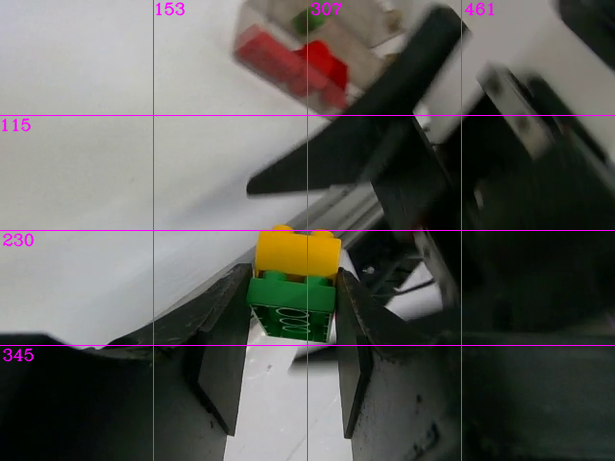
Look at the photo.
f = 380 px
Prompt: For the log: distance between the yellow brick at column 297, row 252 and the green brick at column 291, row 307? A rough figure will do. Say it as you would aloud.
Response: two centimetres

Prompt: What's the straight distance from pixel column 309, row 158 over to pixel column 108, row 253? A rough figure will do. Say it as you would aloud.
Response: twenty centimetres

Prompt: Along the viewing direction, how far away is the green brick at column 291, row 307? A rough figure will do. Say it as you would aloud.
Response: fourteen centimetres

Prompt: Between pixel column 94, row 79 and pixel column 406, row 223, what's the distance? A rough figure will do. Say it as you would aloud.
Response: twenty-seven centimetres

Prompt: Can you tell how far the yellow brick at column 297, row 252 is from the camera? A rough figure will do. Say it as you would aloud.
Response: fourteen centimetres

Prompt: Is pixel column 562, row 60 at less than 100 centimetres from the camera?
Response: yes

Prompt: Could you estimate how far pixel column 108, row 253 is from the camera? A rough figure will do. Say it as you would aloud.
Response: thirty centimetres

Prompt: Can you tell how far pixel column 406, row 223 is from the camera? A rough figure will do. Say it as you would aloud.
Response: nineteen centimetres

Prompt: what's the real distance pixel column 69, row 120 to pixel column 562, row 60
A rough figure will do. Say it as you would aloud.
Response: sixty-five centimetres

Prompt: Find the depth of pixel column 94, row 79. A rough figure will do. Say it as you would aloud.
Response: thirty centimetres

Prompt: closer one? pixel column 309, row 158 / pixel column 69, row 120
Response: pixel column 309, row 158

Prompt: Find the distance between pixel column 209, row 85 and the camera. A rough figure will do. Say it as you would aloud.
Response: thirty-seven centimetres

